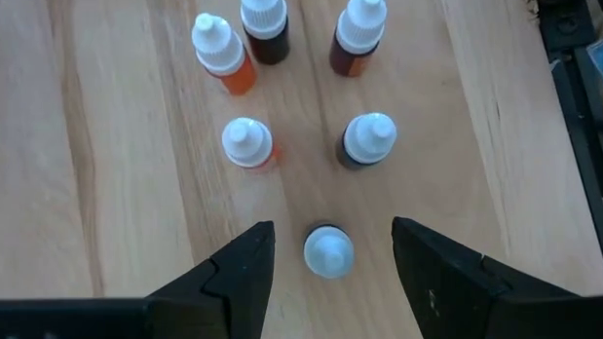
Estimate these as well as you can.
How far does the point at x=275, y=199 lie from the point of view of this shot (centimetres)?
Approximately 13.9 cm

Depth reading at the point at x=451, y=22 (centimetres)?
Approximately 14.7 cm

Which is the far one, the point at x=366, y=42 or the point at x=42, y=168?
The point at x=42, y=168

